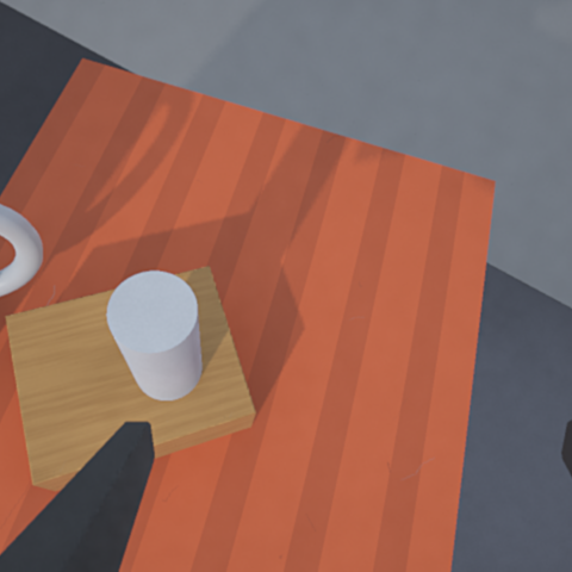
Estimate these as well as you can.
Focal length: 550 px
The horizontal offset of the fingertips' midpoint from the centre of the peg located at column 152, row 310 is 6.8 cm.
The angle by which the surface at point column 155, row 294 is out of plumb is 90°.
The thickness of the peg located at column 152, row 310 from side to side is 2.7 cm.
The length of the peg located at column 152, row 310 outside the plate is 6.3 cm.
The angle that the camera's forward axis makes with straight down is 25°.
